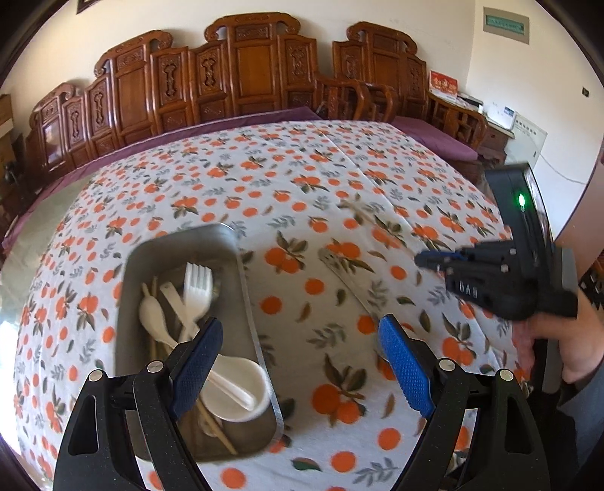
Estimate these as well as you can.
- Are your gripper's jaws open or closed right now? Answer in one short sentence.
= The gripper's jaws are open.
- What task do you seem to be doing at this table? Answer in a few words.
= Sorting utensils into a tray
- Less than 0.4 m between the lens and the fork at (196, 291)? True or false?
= true
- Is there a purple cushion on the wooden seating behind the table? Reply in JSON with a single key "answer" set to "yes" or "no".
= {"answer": "yes"}
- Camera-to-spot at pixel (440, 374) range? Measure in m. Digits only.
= 0.066
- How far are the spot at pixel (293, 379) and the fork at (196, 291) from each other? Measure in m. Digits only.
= 0.113
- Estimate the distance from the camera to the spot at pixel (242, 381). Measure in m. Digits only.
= 0.150
